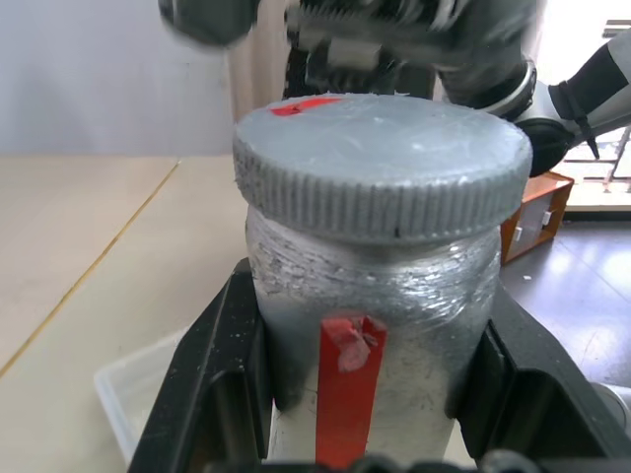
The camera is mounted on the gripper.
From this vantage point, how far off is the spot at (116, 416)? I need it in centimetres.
About 22.9 cm.
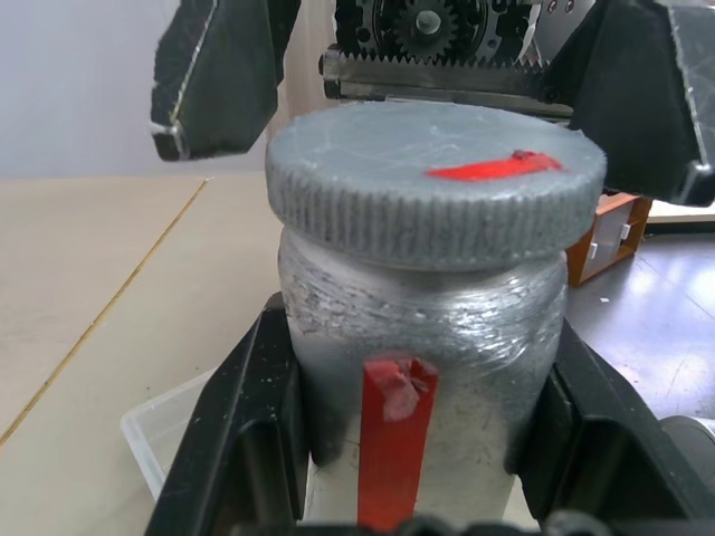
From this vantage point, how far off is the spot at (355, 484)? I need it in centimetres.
About 7.1 cm.
